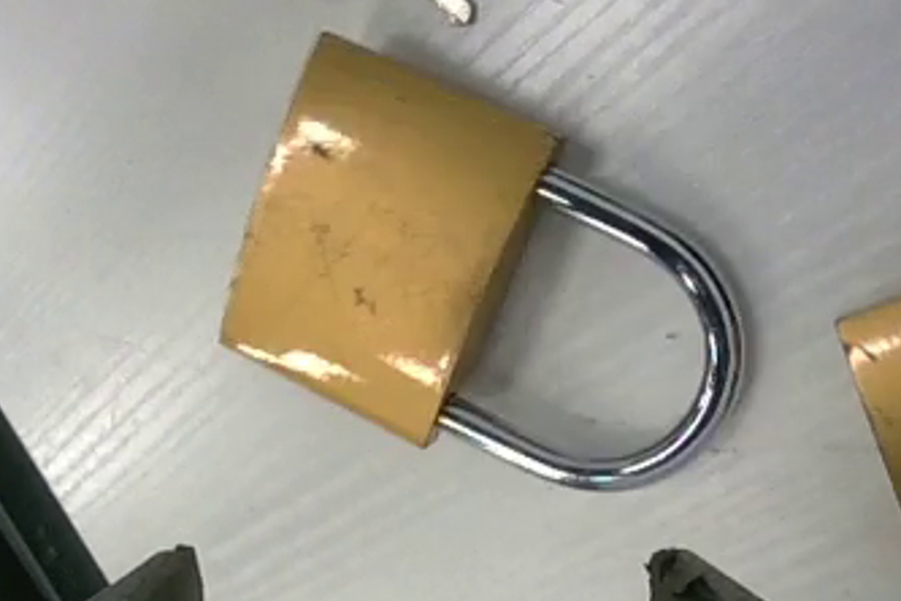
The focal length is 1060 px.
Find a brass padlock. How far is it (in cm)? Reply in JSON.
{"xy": [404, 182], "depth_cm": 19.5}
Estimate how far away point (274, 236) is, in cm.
20.7
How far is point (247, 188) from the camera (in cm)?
23.5
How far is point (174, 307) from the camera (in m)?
0.254
